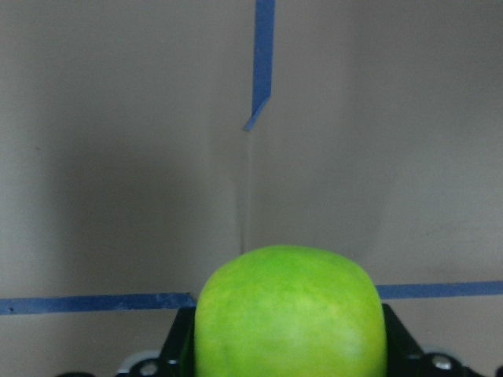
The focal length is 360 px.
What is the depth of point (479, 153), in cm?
20.3
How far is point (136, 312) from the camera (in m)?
0.20
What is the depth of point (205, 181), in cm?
19.0
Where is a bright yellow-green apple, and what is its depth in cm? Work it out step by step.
Pixel: (285, 310)
Edges: (196, 311), (382, 311)
Size in the image = 382 - 196 = 186 px
Physical size ≈ 7.2 cm
Depth = focal length * physical size / size in the image = 360 * 7.2 / 186 = 13.9 cm
